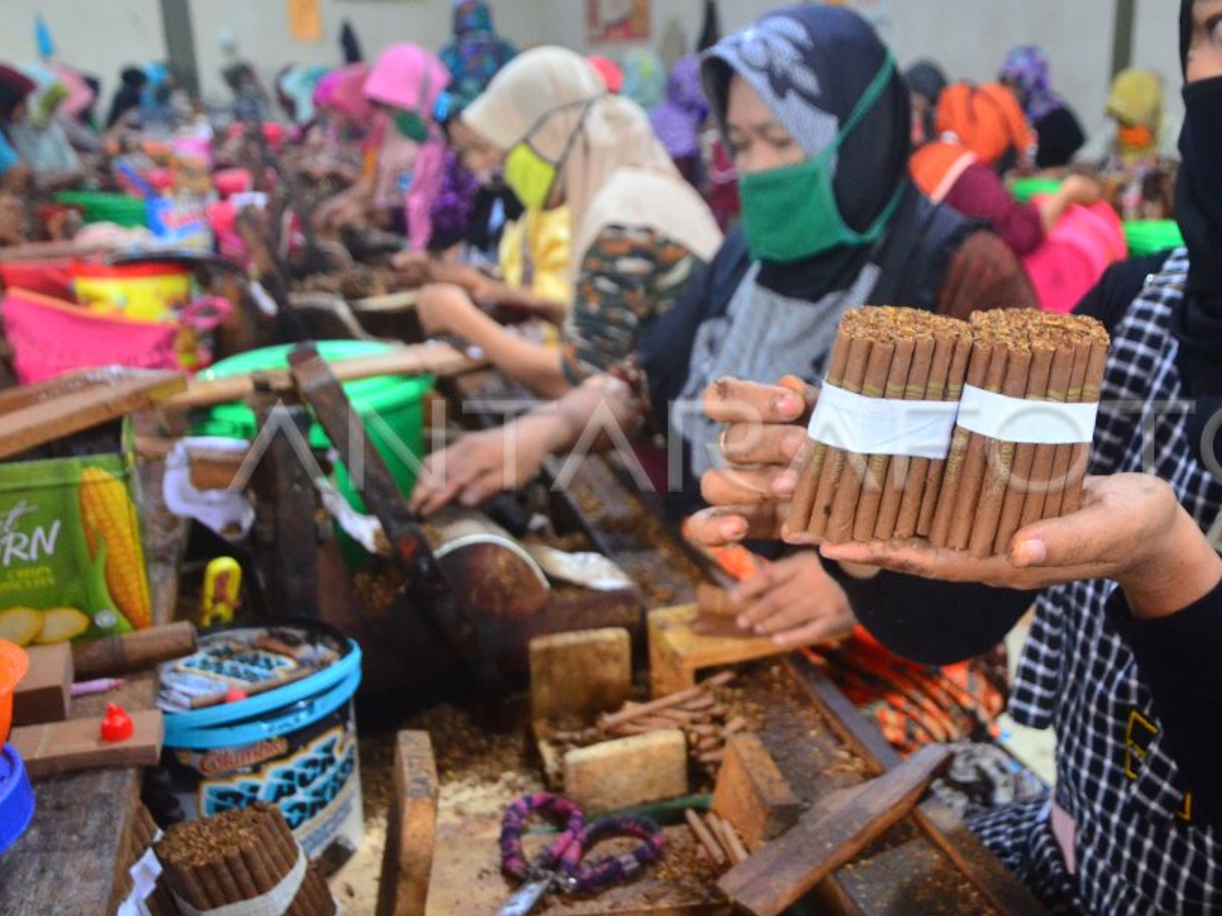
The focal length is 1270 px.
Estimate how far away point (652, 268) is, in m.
1.638
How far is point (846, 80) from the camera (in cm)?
123.1
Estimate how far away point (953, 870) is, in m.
0.803
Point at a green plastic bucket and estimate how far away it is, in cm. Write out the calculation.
Position in the image: (363, 394)
Edge pixels: (197, 376), (422, 426)
Size in pixels = √((422 - 197)² + (426 - 376)²) = 230 px
Actual size ≈ 24.0 cm
Distance = focal length × actual size / size in pixels = 1270 × 24.0 / 230 = 132.5 cm
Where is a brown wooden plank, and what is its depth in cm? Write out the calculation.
Position in the image: (340, 367)
Edge pixels: (160, 403), (480, 361)
Size in pixels = √((480 - 160)² + (403 - 361)²) = 323 px
Actual size ≈ 34.9 cm
Distance = focal length × actual size / size in pixels = 1270 × 34.9 / 323 = 137.2 cm
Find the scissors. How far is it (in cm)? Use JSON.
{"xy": [563, 859], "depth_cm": 87.1}
